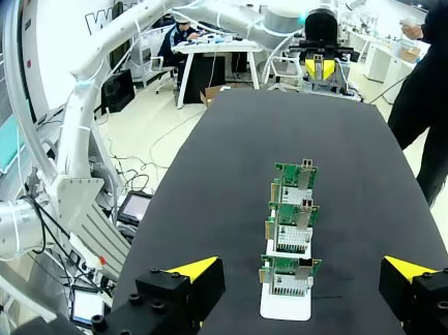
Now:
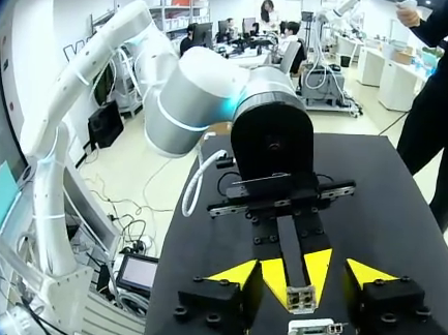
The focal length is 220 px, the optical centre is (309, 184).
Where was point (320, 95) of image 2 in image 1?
[325, 82]
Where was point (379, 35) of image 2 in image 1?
[390, 35]
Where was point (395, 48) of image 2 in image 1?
[402, 46]
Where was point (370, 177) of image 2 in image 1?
[356, 126]
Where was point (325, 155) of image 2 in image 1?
[320, 108]
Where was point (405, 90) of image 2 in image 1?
hidden
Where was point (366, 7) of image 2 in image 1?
[379, 6]
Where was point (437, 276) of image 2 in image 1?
[406, 198]
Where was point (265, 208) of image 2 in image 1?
moved
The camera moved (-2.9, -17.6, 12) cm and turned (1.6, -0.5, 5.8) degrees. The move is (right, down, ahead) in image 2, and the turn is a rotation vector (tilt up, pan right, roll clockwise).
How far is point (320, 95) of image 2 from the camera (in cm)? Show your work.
Match in image 1: (325, 82)
Lens distortion: too large to triangulate
Depth by eye: about 243.3 cm
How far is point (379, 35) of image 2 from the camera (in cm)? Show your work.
Match in image 1: (390, 35)
Lens distortion: too large to triangulate
Depth by eye: about 466.4 cm
